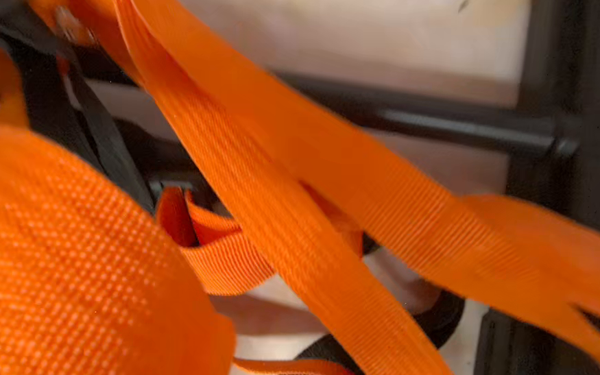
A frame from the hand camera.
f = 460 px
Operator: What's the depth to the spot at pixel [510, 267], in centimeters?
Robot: Approximately 15.9 cm.
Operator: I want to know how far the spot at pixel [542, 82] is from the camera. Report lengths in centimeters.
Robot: I'd say 22.9 cm.
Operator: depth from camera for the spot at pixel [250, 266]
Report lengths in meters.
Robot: Looks like 0.181 m.
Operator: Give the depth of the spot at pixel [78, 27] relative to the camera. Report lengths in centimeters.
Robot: Around 19.1 cm.
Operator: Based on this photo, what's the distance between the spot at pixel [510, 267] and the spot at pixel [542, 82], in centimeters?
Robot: Roughly 10.4 cm.
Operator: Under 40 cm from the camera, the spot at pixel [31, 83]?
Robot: Yes.
